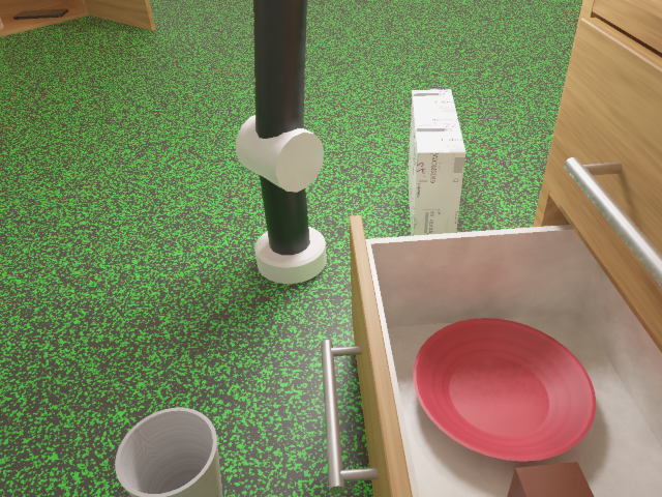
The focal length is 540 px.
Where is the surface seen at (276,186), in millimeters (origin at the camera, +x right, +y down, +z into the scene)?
(-63, -72, 633)

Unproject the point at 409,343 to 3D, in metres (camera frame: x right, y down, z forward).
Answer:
(0.084, 0.102, 0.586)

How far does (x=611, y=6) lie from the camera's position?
0.401 meters

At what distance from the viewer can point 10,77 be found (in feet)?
4.534

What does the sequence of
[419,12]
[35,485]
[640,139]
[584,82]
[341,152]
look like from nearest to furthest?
[640,139] < [584,82] < [35,485] < [341,152] < [419,12]

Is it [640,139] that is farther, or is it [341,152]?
[341,152]

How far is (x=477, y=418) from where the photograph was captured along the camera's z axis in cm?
50.4

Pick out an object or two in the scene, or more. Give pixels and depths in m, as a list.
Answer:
- box [434, 163]: 0.655 m
- plate [504, 389]: 0.528 m

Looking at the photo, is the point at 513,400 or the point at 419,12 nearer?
the point at 513,400

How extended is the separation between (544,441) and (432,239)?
205 mm

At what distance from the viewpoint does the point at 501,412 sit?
0.508 m

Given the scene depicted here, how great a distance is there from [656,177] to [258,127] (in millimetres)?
397

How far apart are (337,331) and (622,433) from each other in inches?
11.80

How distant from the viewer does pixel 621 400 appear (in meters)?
0.517

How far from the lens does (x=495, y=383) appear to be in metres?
0.534

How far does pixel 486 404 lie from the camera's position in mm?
516

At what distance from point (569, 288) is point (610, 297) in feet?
0.160

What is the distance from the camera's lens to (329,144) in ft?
3.307
